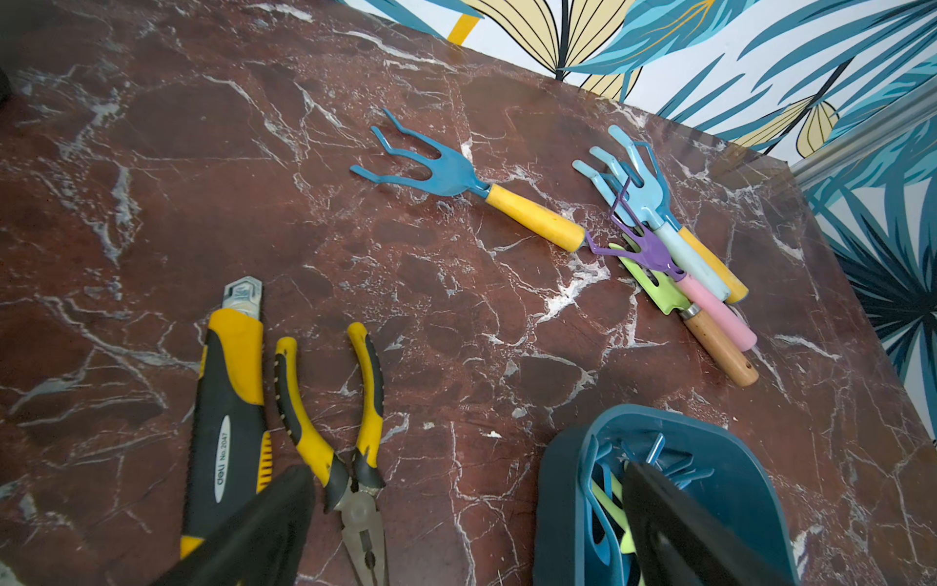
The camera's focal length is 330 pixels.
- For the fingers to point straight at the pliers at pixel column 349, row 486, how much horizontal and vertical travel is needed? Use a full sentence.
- To point right at the pliers at pixel column 349, row 486, I need to shift 6.8 centimetres to the left and 9.0 centimetres down.
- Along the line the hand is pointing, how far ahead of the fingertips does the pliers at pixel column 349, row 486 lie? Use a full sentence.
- In the pointing direction, the distance still to close between the jaws and the pliers at pixel column 349, row 486 is 5.9 centimetres.
